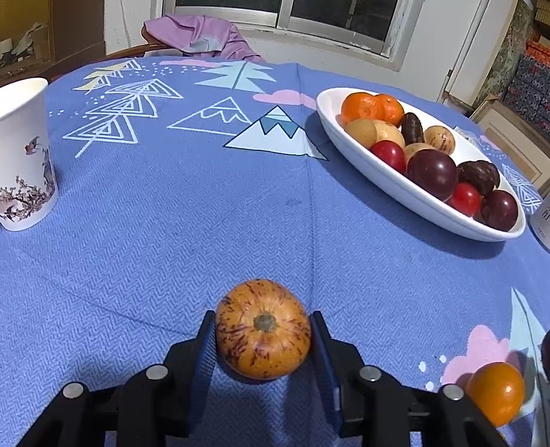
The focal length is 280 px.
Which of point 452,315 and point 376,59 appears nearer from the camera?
point 452,315

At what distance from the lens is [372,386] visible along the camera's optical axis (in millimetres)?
67

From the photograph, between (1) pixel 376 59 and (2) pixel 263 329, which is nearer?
(2) pixel 263 329

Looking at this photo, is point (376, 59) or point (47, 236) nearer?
point (47, 236)

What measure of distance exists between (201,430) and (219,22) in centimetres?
106.5

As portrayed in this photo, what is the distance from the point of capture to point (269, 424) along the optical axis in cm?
9.5

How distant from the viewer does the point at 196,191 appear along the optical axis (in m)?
0.184

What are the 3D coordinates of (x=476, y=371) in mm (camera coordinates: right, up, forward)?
(108, -74, 106)

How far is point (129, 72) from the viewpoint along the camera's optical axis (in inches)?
13.48

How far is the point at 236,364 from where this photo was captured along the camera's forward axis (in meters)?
0.097

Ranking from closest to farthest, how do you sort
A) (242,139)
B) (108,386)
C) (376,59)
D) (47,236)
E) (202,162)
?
1. (108,386)
2. (47,236)
3. (202,162)
4. (242,139)
5. (376,59)

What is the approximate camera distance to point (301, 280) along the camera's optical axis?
15.0cm

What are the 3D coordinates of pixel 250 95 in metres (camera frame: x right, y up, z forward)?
(-0.028, 0.156, 0.321)

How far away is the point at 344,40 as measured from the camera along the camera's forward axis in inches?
45.95

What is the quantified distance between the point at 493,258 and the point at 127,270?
29.2 centimetres

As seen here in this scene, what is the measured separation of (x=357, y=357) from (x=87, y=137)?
0.271 metres

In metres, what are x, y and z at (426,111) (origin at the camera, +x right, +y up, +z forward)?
(0.295, 0.223, 0.467)

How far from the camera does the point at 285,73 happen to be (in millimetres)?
399

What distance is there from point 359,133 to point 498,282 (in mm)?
174

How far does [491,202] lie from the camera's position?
20.1 cm

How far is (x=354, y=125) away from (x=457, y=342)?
0.570ft

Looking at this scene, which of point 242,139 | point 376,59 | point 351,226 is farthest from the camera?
point 376,59

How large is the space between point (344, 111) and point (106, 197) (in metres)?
0.237
